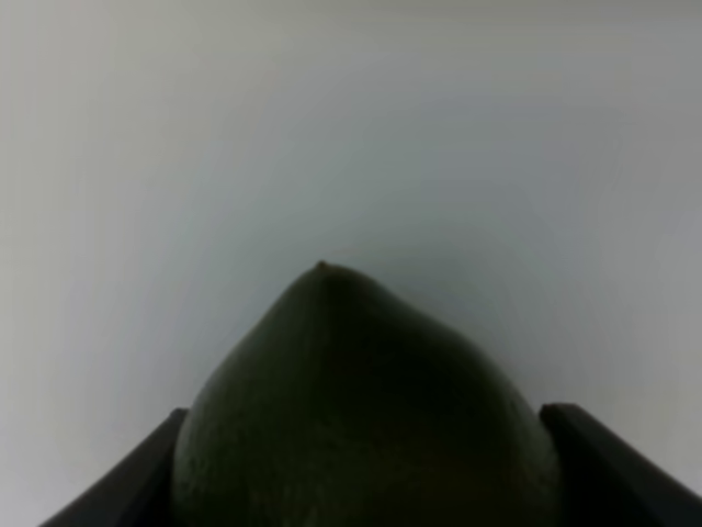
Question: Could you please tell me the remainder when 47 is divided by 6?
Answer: The remainder is 5.

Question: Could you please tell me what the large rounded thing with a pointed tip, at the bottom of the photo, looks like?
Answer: It looks like a dark green fruit, though the exact kind isn't clear.

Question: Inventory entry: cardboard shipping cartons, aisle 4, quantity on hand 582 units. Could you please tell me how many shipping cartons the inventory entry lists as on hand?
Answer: The entry lists 582 units on hand.

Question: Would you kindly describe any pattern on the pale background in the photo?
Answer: The pale background looks plain, with only soft shading and no clear pattern.

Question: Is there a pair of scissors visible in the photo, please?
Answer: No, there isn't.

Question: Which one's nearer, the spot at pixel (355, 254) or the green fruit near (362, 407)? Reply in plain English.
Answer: The green fruit near (362, 407) is closer.

